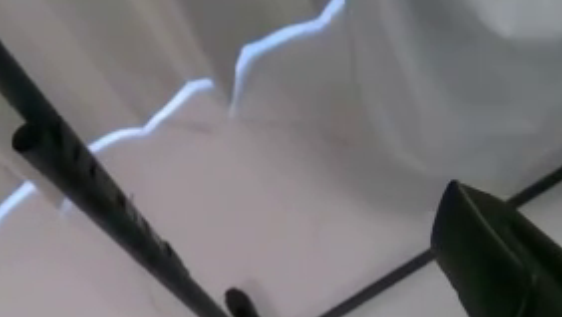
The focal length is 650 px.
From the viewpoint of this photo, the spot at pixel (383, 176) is 1.18 meters away.
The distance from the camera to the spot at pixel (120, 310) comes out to 1.16 meters.
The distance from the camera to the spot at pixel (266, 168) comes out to 1.25 meters.
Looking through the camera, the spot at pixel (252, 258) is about 1.15 meters away.
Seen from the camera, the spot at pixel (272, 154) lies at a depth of 1.27 meters.
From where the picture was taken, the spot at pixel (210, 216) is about 1.22 meters away.
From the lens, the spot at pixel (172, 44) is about 1.28 meters away.
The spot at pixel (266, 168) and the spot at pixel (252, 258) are 0.19 meters apart.
